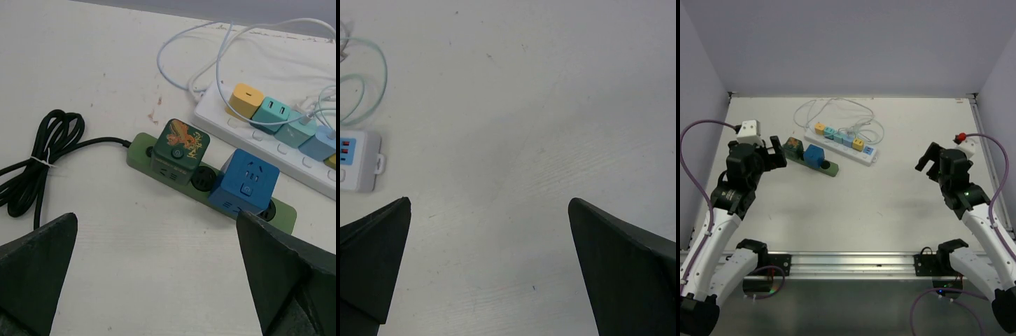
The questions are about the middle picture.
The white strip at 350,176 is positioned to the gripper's left.
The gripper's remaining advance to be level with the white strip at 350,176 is 13.0 cm.
